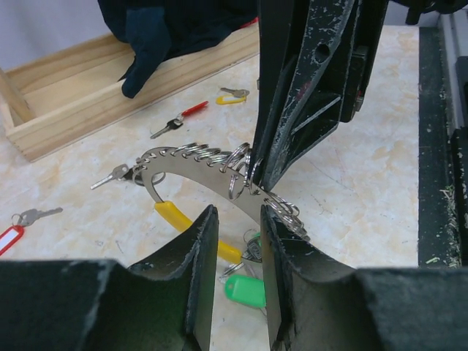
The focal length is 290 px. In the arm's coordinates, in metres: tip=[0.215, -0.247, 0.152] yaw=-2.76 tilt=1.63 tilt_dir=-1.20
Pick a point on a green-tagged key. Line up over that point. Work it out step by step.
Green-tagged key: at (243, 289)
Going straight down, the gripper lands at: (266, 307)
Offset right in the image ~ -0.017 m
Offset up in the image ~ 0.009 m
Image right, in the arm's axes = (cos(yaw), sin(yaw)) = (cos(-2.76), sin(-2.76)) = (-0.928, -0.372)
Image up, in the arm's axes = (-sin(yaw), cos(yaw)) = (0.372, -0.928)
Move = offset right * image right + offset up * image up = -0.017 * (-0.928, -0.372) + 0.009 * (0.372, -0.928) = (0.019, -0.002) m
New position = tip + move = (0.215, -0.247) + (0.019, -0.002) = (0.234, -0.249) m
Length of the move = sqrt(0.019**2 + (-0.002)**2) = 0.019 m
Already lined up (within 0.02 m)? 0.019 < 0.02, so yes
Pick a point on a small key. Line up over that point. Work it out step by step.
Small key: at (121, 170)
Going straight down, the gripper lands at: (266, 307)
Offset right in the image ~ -0.183 m
Offset up in the image ~ 0.178 m
Image right, in the arm's axes = (cos(yaw), sin(yaw)) = (cos(-2.76), sin(-2.76)) = (-0.928, -0.372)
Image up, in the arm's axes = (-sin(yaw), cos(yaw)) = (0.372, -0.928)
Move = offset right * image right + offset up * image up = -0.183 * (-0.928, -0.372) + 0.178 * (0.372, -0.928) = (0.236, -0.097) m
New position = tip + move = (0.215, -0.247) + (0.236, -0.097) = (0.451, -0.344) m
Length of the move = sqrt(0.236**2 + (-0.097)**2) = 0.255 m
Already lined up (within 0.02 m)? 0.255 >= 0.02, so no
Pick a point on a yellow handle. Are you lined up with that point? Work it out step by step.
Yellow handle: at (166, 208)
Going straight down, the gripper lands at: (266, 307)
Offset right in the image ~ -0.061 m
Offset up in the image ~ 0.039 m
Image right, in the arm's axes = (cos(yaw), sin(yaw)) = (cos(-2.76), sin(-2.76)) = (-0.928, -0.372)
Image up, in the arm's axes = (-sin(yaw), cos(yaw)) = (0.372, -0.928)
Move = offset right * image right + offset up * image up = -0.061 * (-0.928, -0.372) + 0.039 * (0.372, -0.928) = (0.071, -0.014) m
New position = tip + move = (0.215, -0.247) + (0.071, -0.014) = (0.286, -0.261) m
Length of the move = sqrt(0.071**2 + (-0.014)**2) = 0.072 m
Lined up (within 0.02 m)? 0.072 >= 0.02, so no
